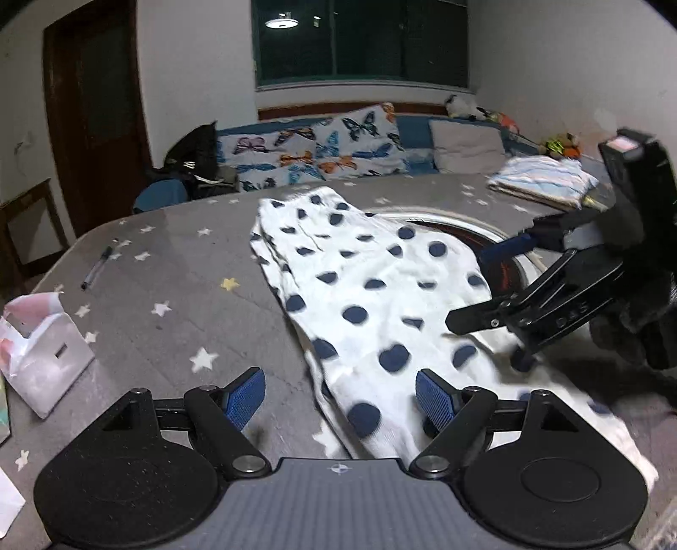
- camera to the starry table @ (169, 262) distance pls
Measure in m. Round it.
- 0.36 meters
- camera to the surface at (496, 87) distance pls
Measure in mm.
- 2110 millimeters
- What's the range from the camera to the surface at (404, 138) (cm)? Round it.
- 190 centimeters
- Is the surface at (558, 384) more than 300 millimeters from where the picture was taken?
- nope
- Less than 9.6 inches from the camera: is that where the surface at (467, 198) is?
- nope
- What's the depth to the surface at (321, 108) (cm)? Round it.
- 215 centimeters
